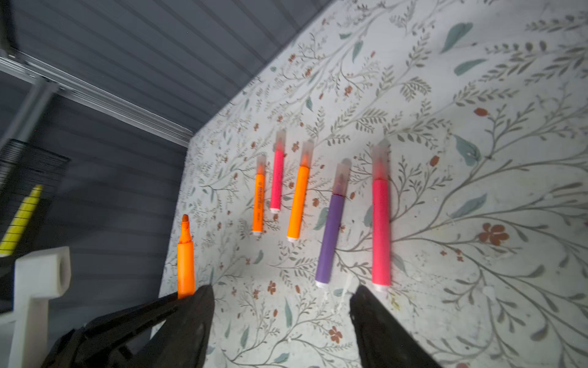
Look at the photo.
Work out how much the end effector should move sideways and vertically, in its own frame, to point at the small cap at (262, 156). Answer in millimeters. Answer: Move the gripper 35 mm left and 47 mm down.
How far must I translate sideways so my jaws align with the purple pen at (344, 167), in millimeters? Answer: Should be 77 mm right.
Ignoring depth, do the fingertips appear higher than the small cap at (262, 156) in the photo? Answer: No.
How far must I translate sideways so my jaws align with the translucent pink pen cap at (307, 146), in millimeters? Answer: Should be 38 mm right.
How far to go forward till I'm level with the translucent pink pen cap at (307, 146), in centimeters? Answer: 22.9 cm forward.
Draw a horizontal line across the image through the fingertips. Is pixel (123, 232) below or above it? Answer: Pixel (123, 232) appears above the fingertips in the image.
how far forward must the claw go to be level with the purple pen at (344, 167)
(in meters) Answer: 0.168 m.
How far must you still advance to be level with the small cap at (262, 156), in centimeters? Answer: Looks like 29.4 cm.
